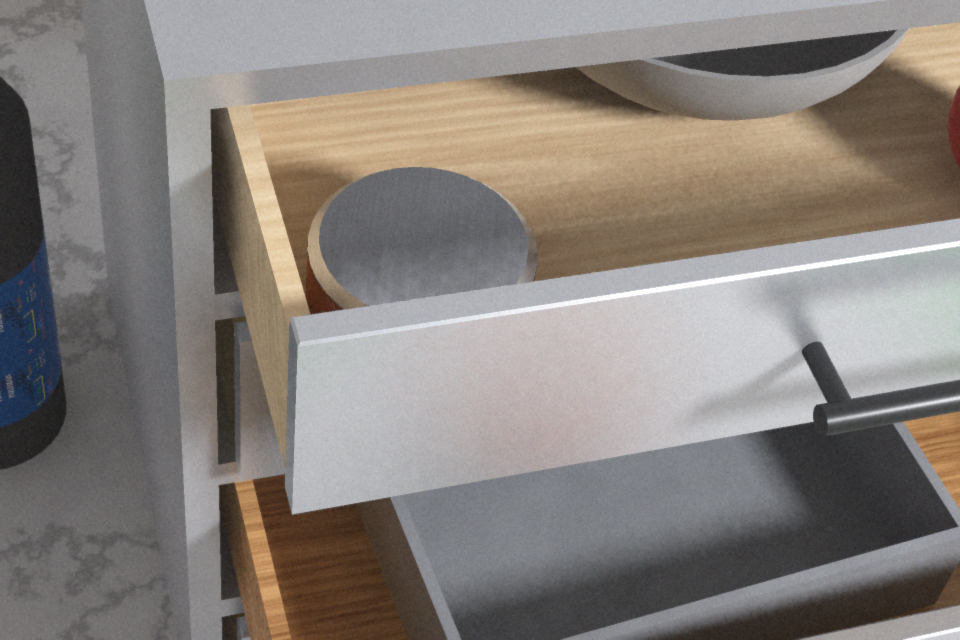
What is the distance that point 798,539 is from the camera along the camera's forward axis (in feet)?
2.860

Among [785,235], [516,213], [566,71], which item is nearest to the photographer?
[516,213]

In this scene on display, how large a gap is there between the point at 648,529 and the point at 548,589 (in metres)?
0.064

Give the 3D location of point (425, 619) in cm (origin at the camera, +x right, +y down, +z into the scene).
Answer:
(-2.4, 13.4, 77.5)

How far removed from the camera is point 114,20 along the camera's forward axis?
0.732m

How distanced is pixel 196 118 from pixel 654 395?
18.4 cm

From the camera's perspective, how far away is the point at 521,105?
2.425 ft

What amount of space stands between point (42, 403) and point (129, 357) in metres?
0.056

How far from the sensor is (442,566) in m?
0.840

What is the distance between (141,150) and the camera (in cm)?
69.7

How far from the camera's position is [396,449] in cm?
58.1

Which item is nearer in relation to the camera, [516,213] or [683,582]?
[516,213]

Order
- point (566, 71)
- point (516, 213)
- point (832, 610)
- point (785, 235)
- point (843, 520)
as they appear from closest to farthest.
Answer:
1. point (516, 213)
2. point (785, 235)
3. point (566, 71)
4. point (832, 610)
5. point (843, 520)

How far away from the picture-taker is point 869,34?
75.1 centimetres

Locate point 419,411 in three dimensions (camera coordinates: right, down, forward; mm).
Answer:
(-20, 30, 568)

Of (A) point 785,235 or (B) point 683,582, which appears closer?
(A) point 785,235

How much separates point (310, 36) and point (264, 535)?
257mm

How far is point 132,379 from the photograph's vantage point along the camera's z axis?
3.263 feet

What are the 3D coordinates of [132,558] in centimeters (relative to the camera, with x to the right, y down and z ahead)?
(-19.7, 13.5, 97.7)

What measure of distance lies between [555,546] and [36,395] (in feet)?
1.059

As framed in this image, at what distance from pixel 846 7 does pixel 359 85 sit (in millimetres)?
183

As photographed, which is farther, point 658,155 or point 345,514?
point 345,514

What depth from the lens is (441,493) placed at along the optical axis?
0.868 metres
